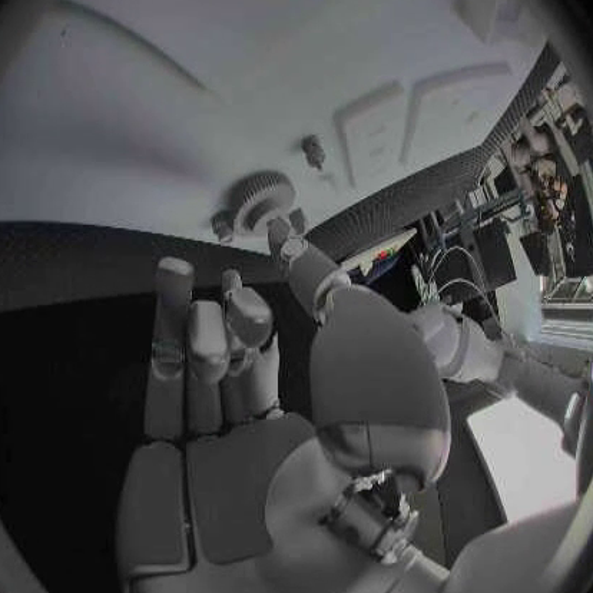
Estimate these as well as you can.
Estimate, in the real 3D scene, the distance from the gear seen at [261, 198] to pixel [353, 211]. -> 0.208 m.
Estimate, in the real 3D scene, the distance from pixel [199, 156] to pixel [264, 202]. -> 0.060 m.
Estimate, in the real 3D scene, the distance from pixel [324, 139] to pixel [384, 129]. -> 0.052 m.
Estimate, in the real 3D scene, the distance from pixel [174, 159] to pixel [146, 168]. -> 0.017 m.
